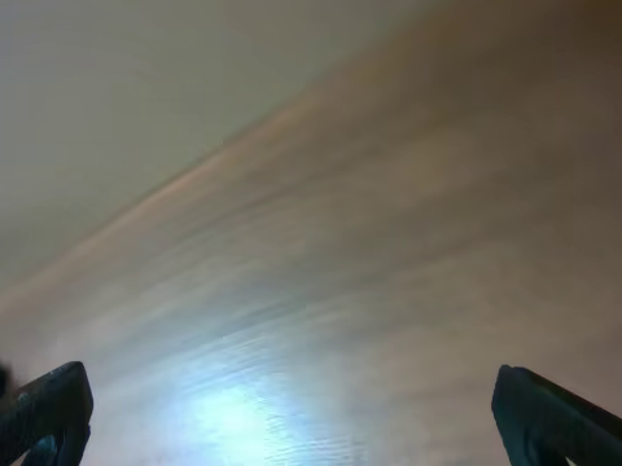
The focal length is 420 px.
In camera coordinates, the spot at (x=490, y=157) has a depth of 34.2 cm.
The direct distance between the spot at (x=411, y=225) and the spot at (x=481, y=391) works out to 13.8 cm.
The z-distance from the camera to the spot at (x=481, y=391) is 29.4 cm.
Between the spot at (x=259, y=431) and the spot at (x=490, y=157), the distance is 30.8 cm.
